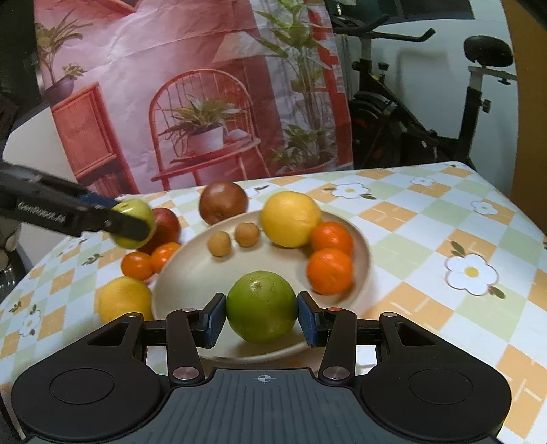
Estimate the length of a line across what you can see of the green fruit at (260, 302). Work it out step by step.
Actual size ≈ 3.9 cm
Edge pixels: (258, 270), (264, 342)
Apparent size = √((264 - 258)² + (342 - 270)²) = 72 px
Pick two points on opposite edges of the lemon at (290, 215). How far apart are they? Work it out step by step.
Actual size ≈ 5.6 cm
Edge pixels: (273, 243), (304, 194)
Apparent size = √((304 - 273)² + (243 - 194)²) = 58 px
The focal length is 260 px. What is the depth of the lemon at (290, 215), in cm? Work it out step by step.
Depth = focal length · actual size / apparent size = 260 · 5.6 / 58 = 25.1 cm
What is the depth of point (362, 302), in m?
0.185
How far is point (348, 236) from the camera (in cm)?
20.8
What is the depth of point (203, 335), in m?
0.098
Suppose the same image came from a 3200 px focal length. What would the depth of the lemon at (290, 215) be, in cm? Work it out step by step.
Depth = focal length · actual size / apparent size = 3200 · 5.6 / 58 = 309.0 cm
